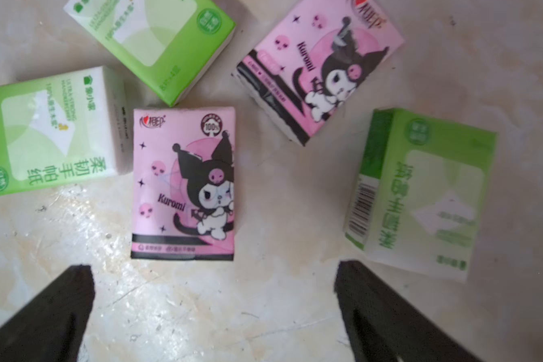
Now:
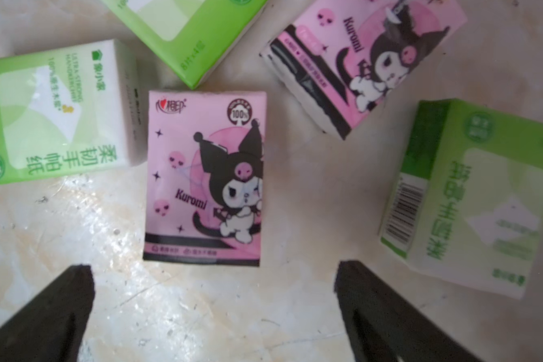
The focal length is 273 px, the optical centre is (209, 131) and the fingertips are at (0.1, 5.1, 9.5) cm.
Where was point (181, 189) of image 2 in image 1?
[163, 194]
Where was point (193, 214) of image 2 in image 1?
[173, 215]
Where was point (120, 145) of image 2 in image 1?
[109, 157]
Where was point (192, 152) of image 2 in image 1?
[171, 161]
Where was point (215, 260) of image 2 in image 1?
[193, 256]
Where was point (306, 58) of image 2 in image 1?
[266, 77]
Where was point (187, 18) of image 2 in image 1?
[164, 47]
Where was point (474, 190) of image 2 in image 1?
[417, 187]
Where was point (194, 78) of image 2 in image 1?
[172, 97]
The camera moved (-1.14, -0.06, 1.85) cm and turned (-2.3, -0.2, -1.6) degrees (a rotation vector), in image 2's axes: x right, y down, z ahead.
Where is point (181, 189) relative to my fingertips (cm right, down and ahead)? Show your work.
Match in image 1: (163, 194)
Lens distortion: small
Corrected for the turn = (163, 194) rotated by (2.3, 0.2, 1.6) degrees = (163, 181)
Parallax in x = 163 - 181 = -18 px
Pixels from centre = 163 - 209 = -46 px
Depth = (focal length · move right - pixels from centre · move ahead) / parallax = (273 · (-1.14) - (-46) · 1.85) / (-18) = (-311.22 - (-85.1)) / (-18) = -226.12 / (-18) = 12.6 cm
Right of the camera ≈ -1.3 cm
Down from the camera ≈ 2.5 cm
From the fingertips = (right, down, depth) - fingertips = (-1.3, 2.5, 12.6) - (0.1, 5.1, 9.5) = (-1.4, -2.6, 3.1) cm
Between the fingers? no
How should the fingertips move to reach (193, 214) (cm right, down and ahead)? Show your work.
Match in image 1: (173, 215)
Lens distortion: small
Corrected for the turn = (173, 215) rotated by (2.3, 0.2, 1.6) degrees = (172, 202)
Parallax in x = 172 - 193 = -21 px
Pixels from centre = 172 - 209 = -37 px
Depth = (focal length · move right - pixels from centre · move ahead) / parallax = (273 · (-1.14) - (-37) · 1.85) / (-21) = (-311.22 - (-68.45)) / (-21) = -242.77 / (-21) = 11.6 cm
Right of the camera ≈ -0.7 cm
Down from the camera ≈ 3.3 cm
From the fingertips = (right, down, depth) - fingertips = (-0.7, 3.3, 11.6) - (0.1, 5.1, 9.5) = (-0.8, -1.8, 2.1) cm
Between the fingers? no
